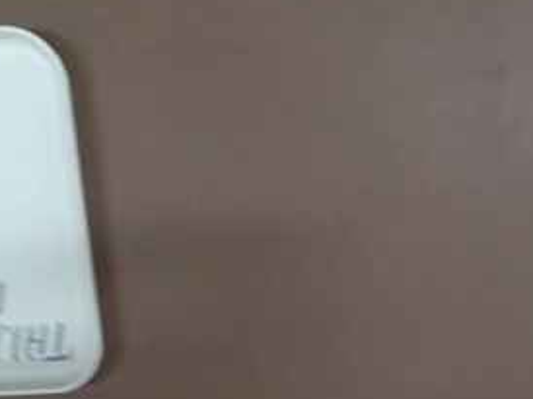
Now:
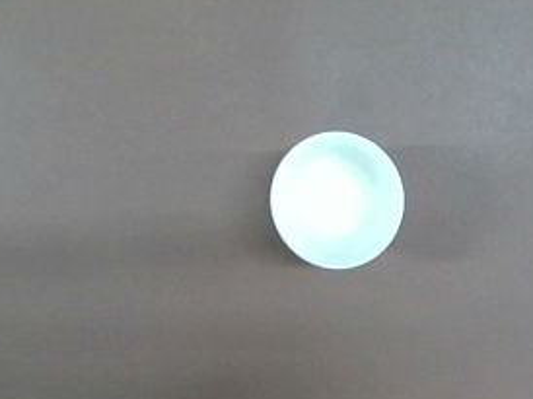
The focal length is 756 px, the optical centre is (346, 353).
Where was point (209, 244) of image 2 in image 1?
[433, 334]
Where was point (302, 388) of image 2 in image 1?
out of view
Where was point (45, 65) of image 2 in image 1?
[248, 161]
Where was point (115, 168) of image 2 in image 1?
[329, 263]
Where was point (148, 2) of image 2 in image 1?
[361, 85]
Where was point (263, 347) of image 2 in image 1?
out of view
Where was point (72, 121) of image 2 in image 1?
[280, 218]
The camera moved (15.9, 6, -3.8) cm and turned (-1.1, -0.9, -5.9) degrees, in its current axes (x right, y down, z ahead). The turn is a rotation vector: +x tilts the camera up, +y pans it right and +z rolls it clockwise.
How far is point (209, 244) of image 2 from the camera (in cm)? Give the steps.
Same point in image 1: (433, 334)
Lens distortion: small
With the camera's turn undone = (433, 334) rotated by (1.1, 0.9, 5.9) degrees = (447, 329)
Disparity in x = 447 - 209 = 238 px
Pixels from centre = 447 - 346 = 101 px
Depth = (focal length * move right - pixels from centre * move ahead) / disparity = (756 * 15.9 - 101 * (-3.8)) / 238 = (12020.4 - (-383.8)) / 238 = 12404.2 / 238 = 52.1 cm
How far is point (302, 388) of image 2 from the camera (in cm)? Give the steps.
Same point in image 1: out of view, so can't triangulate
Depth by eye ~ 54.4 cm
